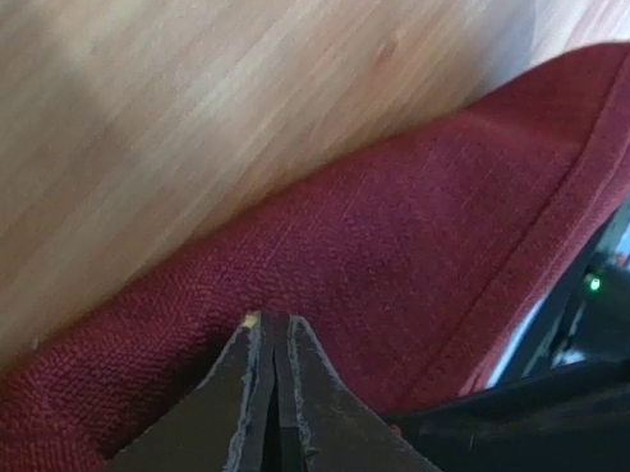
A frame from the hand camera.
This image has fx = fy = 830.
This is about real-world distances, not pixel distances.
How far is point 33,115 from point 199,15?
About 35mm

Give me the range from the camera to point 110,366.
About 134mm

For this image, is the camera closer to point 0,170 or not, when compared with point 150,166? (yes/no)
Yes

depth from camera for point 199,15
About 135mm

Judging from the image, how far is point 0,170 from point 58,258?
About 21mm

